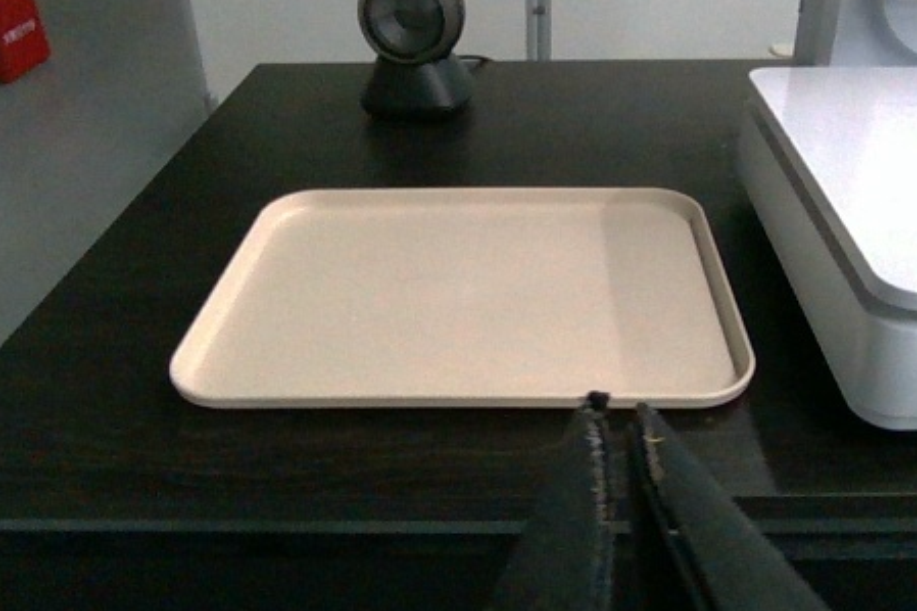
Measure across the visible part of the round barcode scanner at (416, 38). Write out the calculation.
True span: about 8.1 cm
Edge pixels: (367, 41), (459, 36)
Span in the image = sqrt((459 - 367)^2 + (41 - 36)^2) = 92 px
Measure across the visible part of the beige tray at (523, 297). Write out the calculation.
True span: about 30.5 cm
Edge pixels: (209, 297), (732, 297)
Span in the image = 732 - 209 = 523 px
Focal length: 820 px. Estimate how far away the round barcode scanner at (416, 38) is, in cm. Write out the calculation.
Depth = focal length * true span / span in the image = 820 * 8.1 / 92 = 72.2 cm
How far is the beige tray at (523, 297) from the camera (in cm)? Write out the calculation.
Depth = focal length * true span / span in the image = 820 * 30.5 / 523 = 47.8 cm
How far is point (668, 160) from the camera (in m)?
0.66
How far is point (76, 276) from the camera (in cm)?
52.5
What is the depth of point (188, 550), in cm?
38.6
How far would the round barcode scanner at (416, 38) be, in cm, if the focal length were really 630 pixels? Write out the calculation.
Depth = focal length * true span / span in the image = 630 * 8.1 / 92 = 55.5 cm
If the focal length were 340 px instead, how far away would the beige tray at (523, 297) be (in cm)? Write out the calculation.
Depth = focal length * true span / span in the image = 340 * 30.5 / 523 = 19.8 cm
